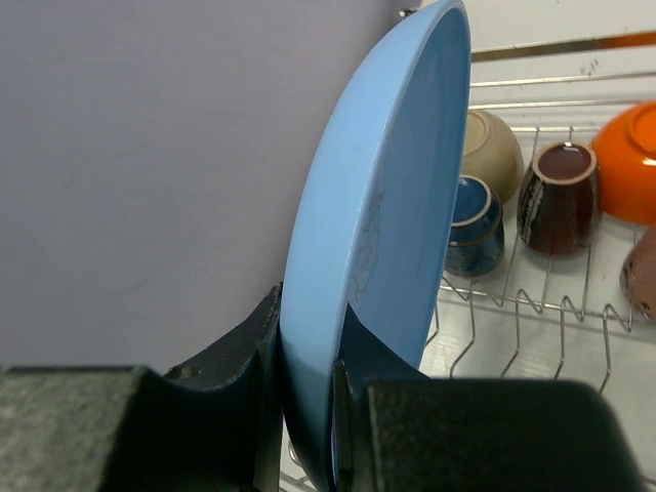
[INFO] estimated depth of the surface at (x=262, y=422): 0.087 m
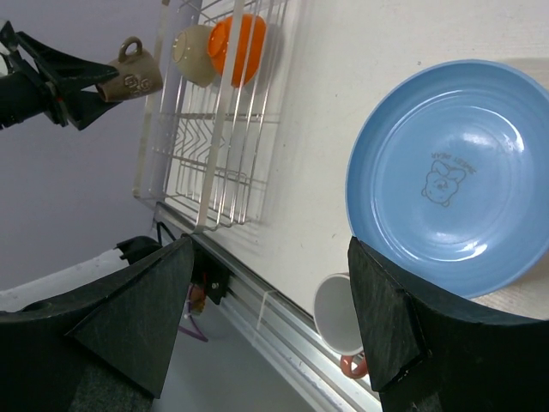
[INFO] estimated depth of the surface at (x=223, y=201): 0.613 m
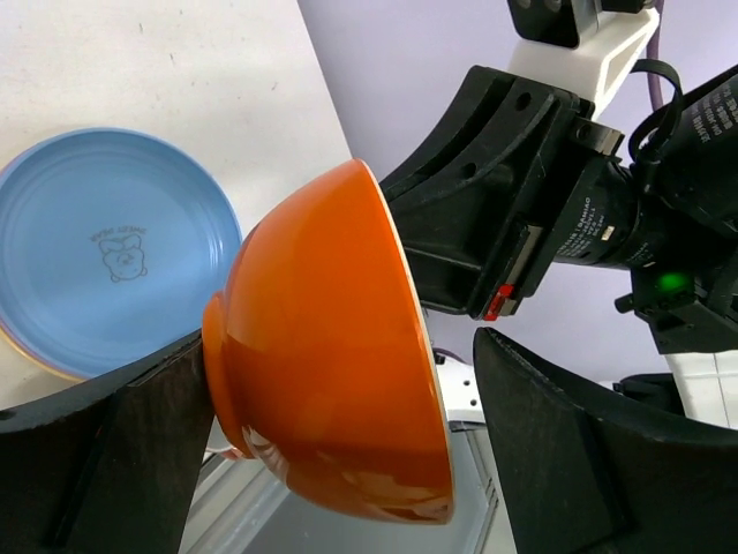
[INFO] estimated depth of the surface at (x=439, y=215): 0.186 m
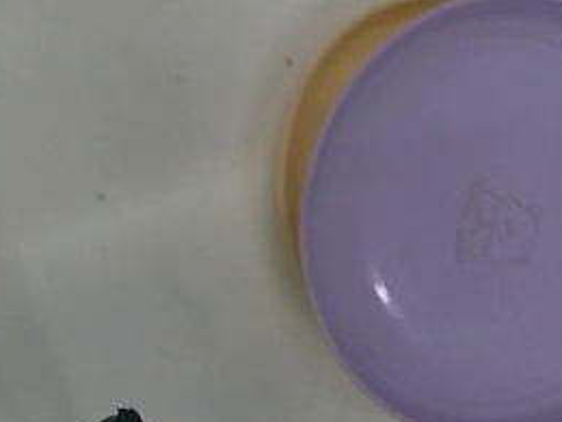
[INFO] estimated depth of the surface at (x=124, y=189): 0.397 m
